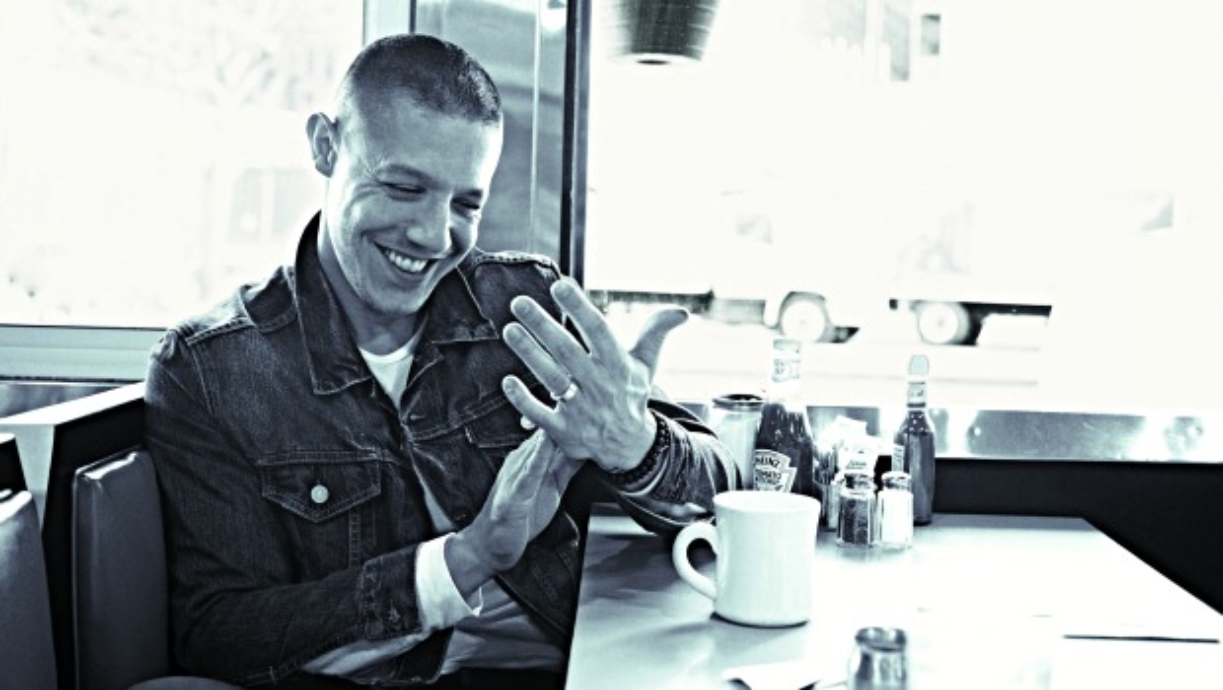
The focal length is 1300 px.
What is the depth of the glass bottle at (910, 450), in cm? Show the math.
Opposite edges: (915, 354), (914, 525)
Actual size ≈ 25.0 cm
Size in the image = sqrt((915 - 914)^2 + (525 - 354)^2) = 171 px
Distance from the camera = focal length * actual size / size in the image = 1300 * 25.0 / 171 = 190.1 cm
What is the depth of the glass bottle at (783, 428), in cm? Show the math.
Opposite edges: (777, 338), (794, 493)
Actual size ≈ 22.9 cm
Size in the image = sqrt((794 - 777)^2 + (493 - 338)^2) = 156 px
Distance from the camera = focal length * actual size / size in the image = 1300 * 22.9 / 156 = 190.8 cm
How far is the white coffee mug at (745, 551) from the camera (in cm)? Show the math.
Opposite edges: (671, 556), (815, 556)
Actual size ≈ 15.2 cm
Size in the image = 815 - 671 = 144 px
Distance from the camera = focal length * actual size / size in the image = 1300 * 15.2 / 144 = 137.2 cm
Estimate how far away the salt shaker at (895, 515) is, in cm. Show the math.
Opposite edges: (895, 471), (895, 549)
Actual size ≈ 10.6 cm
Size in the image = 549 - 471 = 78 px
Distance from the camera = focal length * actual size / size in the image = 1300 * 10.6 / 78 = 176.7 cm
